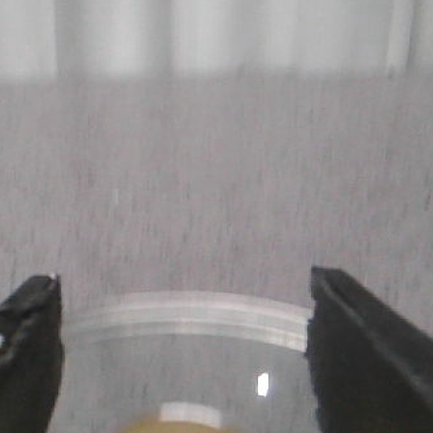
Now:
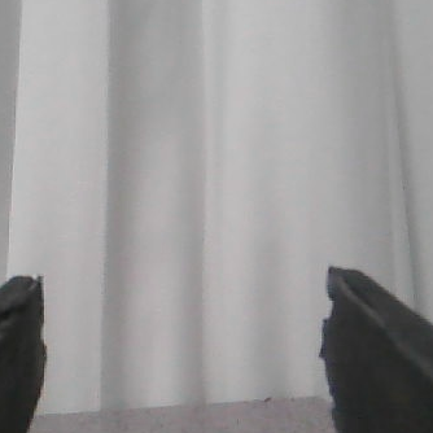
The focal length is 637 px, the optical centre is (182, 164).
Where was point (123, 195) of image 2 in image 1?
out of view
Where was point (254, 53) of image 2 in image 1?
out of view
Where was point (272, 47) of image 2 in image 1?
out of view
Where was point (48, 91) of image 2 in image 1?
out of view
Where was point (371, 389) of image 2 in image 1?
on the gripper
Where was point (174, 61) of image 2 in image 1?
out of view
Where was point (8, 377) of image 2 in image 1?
on the gripper
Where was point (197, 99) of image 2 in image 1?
out of view
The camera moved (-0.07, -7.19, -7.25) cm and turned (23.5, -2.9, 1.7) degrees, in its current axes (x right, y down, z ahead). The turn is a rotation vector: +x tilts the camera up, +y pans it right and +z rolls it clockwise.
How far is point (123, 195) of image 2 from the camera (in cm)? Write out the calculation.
Same point in image 1: out of view, so can't triangulate
Depth by eye ≈ 59.9 cm
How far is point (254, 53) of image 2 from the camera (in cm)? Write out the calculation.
Same point in image 1: out of view, so can't triangulate
Depth by eye ≈ 59.3 cm
